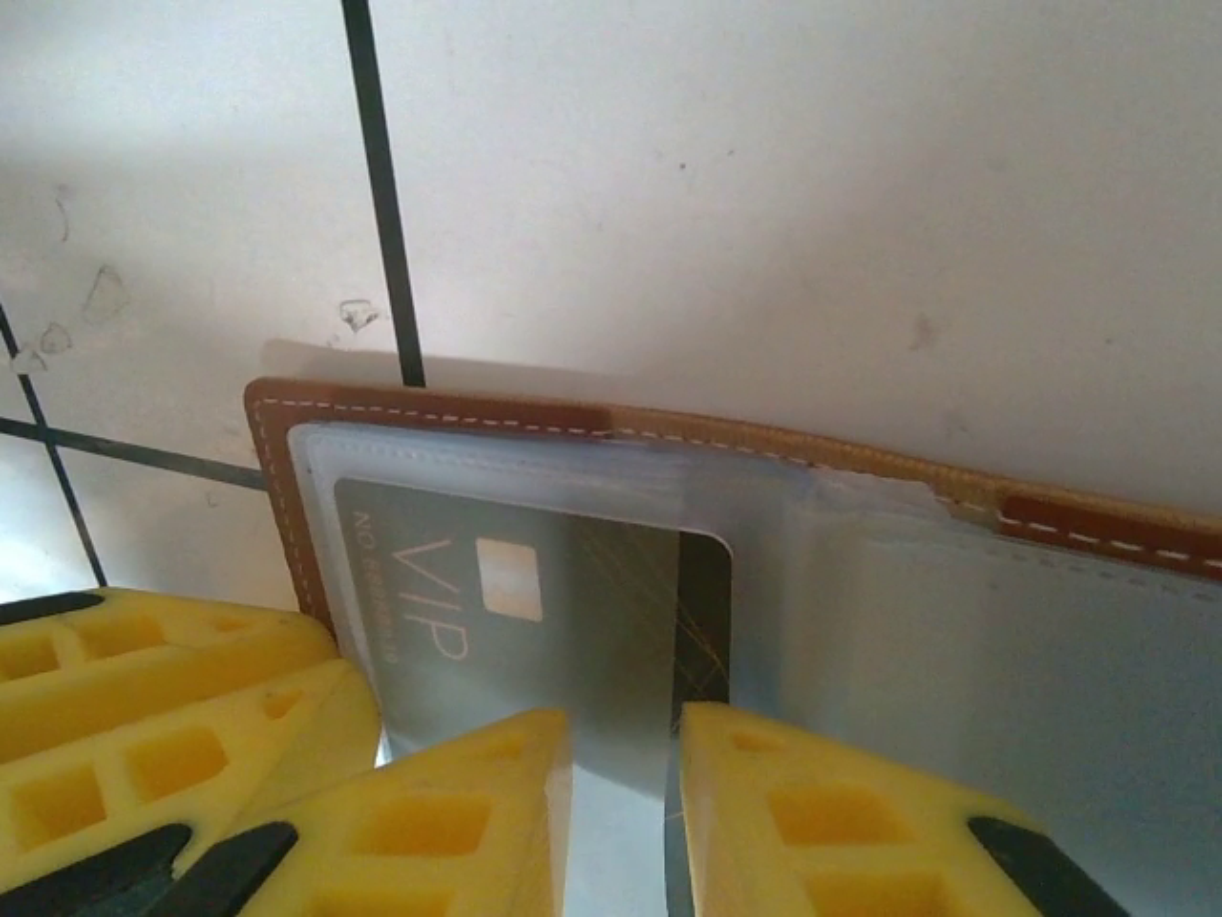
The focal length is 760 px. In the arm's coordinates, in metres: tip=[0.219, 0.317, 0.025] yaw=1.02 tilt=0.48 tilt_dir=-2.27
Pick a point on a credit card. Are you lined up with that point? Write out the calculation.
Credit card: pixel (573, 616)
Going straight down, the gripper lands at: (636, 730)
Error right in the picture: about -0.008 m
Error up in the picture: about 0.015 m
Picture right, in the arm's axes = (cos(yaw), sin(yaw)) = (cos(1.02), sin(1.02)) = (0.523, 0.852)
Picture up, in the arm's axes = (-sin(yaw), cos(yaw)) = (-0.852, 0.523)
Move = error right * picture right + error up * picture up = -0.008 * (0.523, 0.852) + 0.015 * (-0.852, 0.523) = (-0.017, 0.001) m
New position = tip + move = (0.219, 0.317) + (-0.017, 0.001) = (0.202, 0.318) m
Length of the move = sqrt((-0.017)^2 + 0.001^2) = 0.017 m
Lined up (within 0.02 m)? 0.017 < 0.02, so yes
